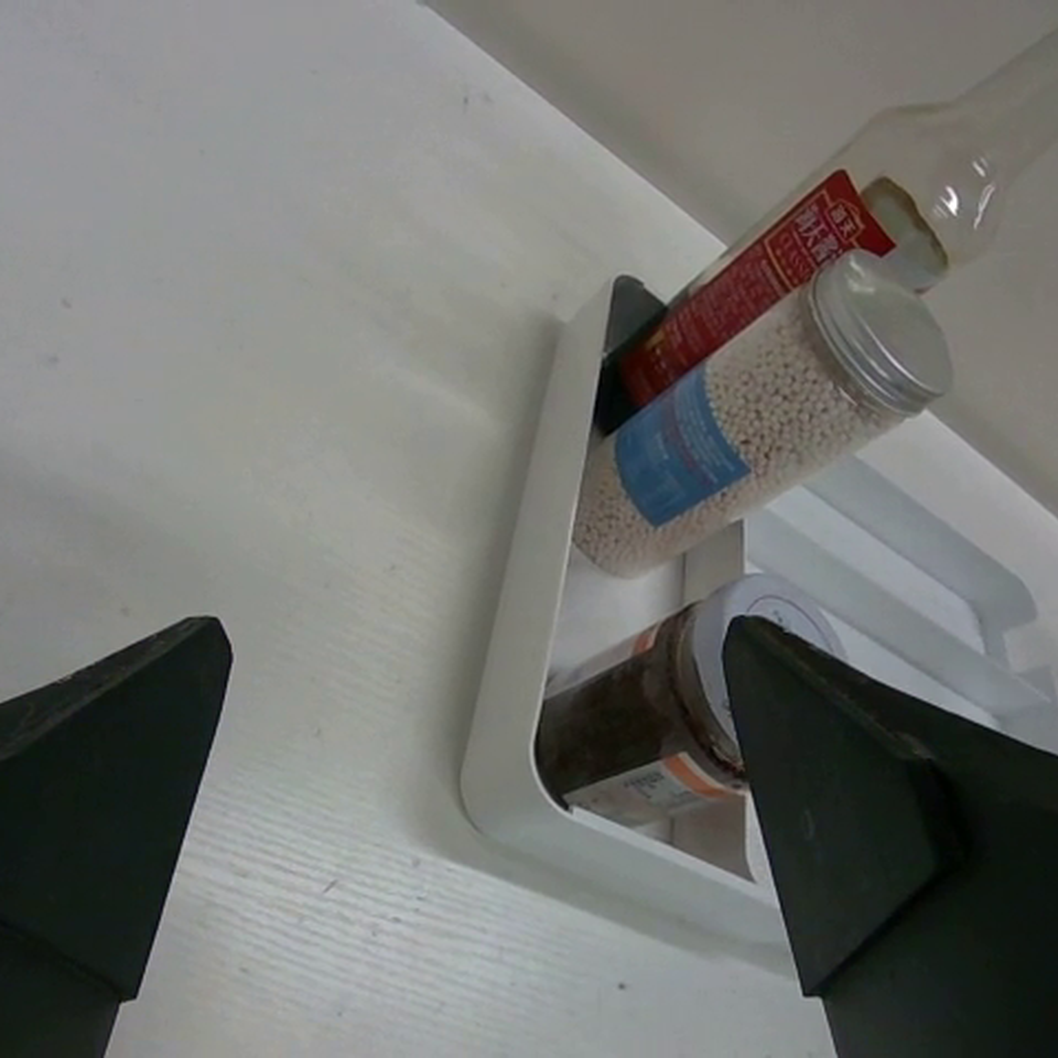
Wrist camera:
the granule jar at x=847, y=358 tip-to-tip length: 16 cm
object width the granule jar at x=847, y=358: 6 cm
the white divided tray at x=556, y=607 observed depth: 29 cm
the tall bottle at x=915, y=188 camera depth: 30 cm
